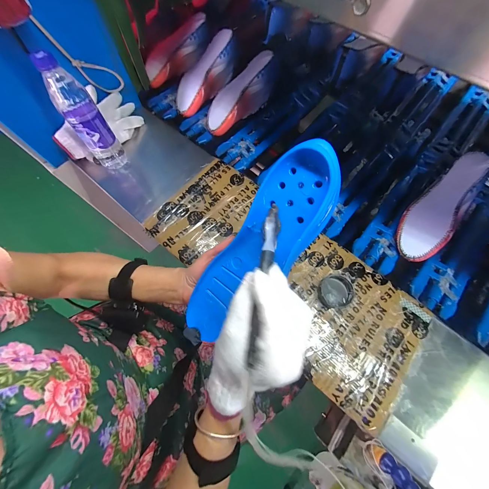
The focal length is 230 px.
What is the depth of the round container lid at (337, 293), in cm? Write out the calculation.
Endpoints: (317, 291), (353, 291)
Physical size ≈ 7.0 cm
Apparent size = 353 - 317 = 36 px
Depth = focal length × physical size / apparent size = 230 × 7.0 / 36 = 44.7 cm
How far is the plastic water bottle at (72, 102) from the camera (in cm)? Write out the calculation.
Endpoints: (35, 52), (121, 166)
Physical size ≈ 28.5 cm
Apparent size = √((121 - 35)² + (166 - 52)²) = 143 px
Depth = focal length × physical size / apparent size = 230 × 28.5 / 143 = 45.8 cm
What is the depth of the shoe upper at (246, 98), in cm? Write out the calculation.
Endpoints: (208, 130), (278, 60)
Physical size ≈ 27.0 cm
Apparent size = √((278 - 208)² + (130 - 60)²) = 99 px
Depth = focal length × physical size / apparent size = 230 × 27.0 / 99 = 62.7 cm
